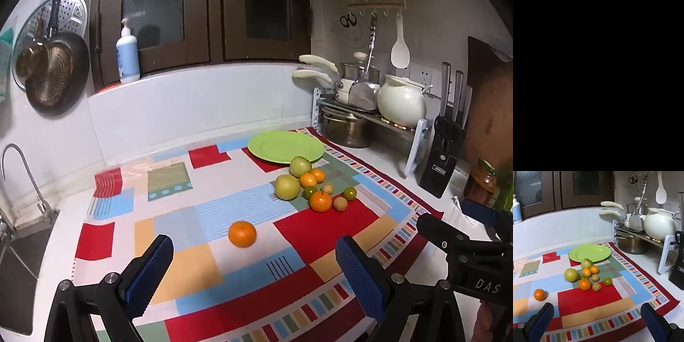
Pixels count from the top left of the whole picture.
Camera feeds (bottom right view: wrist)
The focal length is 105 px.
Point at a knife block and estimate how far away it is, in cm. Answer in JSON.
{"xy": [680, 277], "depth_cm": 30.0}
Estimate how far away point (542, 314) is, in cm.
8.2
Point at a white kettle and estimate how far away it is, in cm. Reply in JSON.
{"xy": [660, 224], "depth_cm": 31.3}
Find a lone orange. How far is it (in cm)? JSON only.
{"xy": [539, 294], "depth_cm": 28.8}
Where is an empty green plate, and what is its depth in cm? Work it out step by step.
Pixel: (590, 253)
Opposite edges: (568, 253), (611, 253)
Size in the image = 611 − 568 = 43 px
Actual size ≈ 22.4 cm
Distance from the camera = focal length × actual size ÷ size in the image = 105 × 22.4 ÷ 43 = 54.7 cm
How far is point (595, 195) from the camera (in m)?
0.554
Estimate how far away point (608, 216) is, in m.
0.602
